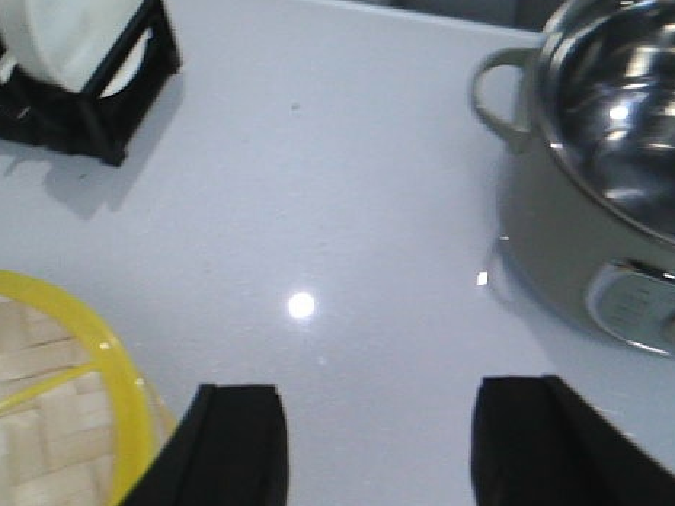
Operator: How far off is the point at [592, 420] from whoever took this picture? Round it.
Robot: 10 centimetres
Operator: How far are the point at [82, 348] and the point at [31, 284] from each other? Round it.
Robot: 5 centimetres
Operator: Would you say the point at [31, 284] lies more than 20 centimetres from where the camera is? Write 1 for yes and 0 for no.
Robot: 1
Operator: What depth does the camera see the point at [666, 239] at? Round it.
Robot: 37 centimetres
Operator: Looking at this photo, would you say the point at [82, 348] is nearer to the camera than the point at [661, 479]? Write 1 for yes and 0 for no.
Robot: 0
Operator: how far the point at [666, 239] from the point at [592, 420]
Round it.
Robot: 30 centimetres
